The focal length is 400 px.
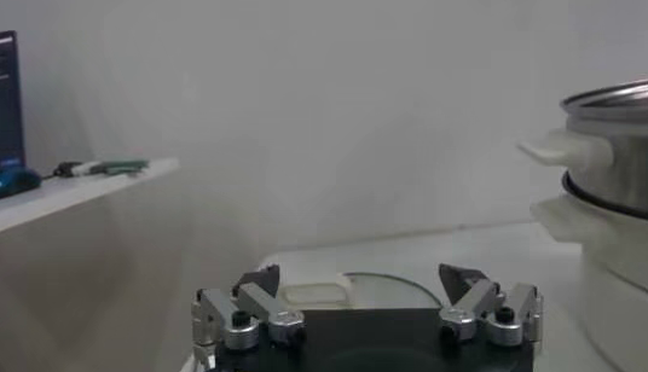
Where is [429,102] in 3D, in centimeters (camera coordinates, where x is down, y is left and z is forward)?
(-13.7, -17.3, 64.1)

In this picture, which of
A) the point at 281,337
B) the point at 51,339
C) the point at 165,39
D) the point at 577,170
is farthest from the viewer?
the point at 51,339

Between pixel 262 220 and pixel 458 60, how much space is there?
17.14 inches

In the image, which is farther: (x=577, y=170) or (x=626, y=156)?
(x=577, y=170)

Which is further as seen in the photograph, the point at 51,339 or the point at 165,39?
the point at 51,339

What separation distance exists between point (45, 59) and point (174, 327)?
0.570 metres

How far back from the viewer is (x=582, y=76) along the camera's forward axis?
23.26 inches

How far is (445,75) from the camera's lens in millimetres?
626

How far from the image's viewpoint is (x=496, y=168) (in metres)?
0.646

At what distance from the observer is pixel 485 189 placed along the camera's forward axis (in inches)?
25.87

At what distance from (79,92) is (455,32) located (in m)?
0.677

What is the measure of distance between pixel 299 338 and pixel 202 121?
2.034ft

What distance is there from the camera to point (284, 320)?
159 millimetres

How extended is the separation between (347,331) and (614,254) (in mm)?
231

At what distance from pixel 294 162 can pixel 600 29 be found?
52.3 cm

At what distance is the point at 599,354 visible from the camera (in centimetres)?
33.6

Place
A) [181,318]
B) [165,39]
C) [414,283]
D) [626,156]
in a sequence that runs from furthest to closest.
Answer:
[181,318] > [165,39] > [414,283] > [626,156]

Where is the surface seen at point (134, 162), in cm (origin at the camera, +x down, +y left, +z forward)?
(-3.3, 26.2, 56.0)

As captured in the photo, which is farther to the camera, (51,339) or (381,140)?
(51,339)

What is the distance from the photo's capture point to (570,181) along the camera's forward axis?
1.084 ft

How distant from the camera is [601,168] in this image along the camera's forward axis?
27.0 cm

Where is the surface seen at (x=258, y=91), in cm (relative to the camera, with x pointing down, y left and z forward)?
(-16.3, 11.3, 68.7)

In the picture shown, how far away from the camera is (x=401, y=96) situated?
646 mm
